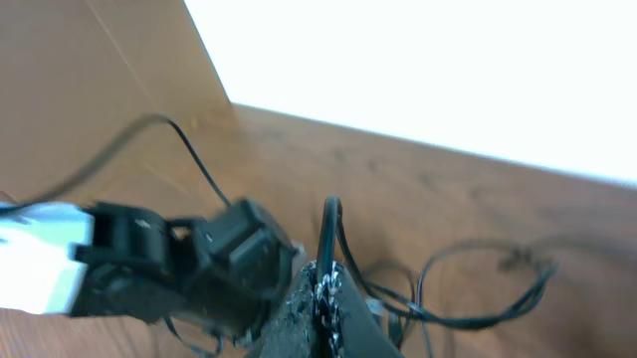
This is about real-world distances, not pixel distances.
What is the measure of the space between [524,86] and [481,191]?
0.18 m

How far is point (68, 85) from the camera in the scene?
0.75m

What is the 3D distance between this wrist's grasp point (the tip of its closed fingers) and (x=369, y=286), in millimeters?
398

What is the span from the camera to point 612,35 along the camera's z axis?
0.40m

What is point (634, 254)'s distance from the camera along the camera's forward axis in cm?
41.0

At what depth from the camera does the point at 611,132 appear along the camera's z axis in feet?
1.51

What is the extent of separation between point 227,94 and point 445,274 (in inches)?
34.85

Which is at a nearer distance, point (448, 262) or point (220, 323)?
point (220, 323)

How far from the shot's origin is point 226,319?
305mm

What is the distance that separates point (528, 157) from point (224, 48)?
31.56 inches

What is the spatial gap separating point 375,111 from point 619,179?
16.90 inches

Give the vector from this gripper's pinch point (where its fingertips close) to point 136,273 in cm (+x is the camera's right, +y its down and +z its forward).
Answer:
(-12.6, 3.3, 13.2)

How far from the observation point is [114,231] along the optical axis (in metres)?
0.24

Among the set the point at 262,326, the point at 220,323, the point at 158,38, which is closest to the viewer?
the point at 220,323

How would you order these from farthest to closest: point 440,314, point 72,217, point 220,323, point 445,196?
point 445,196 → point 440,314 → point 220,323 → point 72,217

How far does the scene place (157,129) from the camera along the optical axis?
36.79 inches

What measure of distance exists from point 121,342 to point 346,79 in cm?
63.7

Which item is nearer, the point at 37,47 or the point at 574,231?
the point at 574,231

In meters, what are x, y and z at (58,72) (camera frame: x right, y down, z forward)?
(-0.584, -0.240, 0.725)

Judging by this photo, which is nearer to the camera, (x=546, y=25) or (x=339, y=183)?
(x=546, y=25)

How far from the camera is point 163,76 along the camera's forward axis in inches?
35.60

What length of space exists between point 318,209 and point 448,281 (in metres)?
0.26

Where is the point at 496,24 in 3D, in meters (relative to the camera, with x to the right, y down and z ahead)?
(0.263, -0.224, 0.466)

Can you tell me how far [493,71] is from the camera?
50.9 centimetres

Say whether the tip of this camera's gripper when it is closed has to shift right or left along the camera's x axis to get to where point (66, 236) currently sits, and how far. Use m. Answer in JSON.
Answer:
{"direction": "left", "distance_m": 0.167}

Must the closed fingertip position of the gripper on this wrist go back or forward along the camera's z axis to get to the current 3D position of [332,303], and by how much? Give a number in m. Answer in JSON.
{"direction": "back", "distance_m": 0.021}

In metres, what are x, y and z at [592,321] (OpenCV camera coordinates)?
(0.318, 0.166, 0.368)
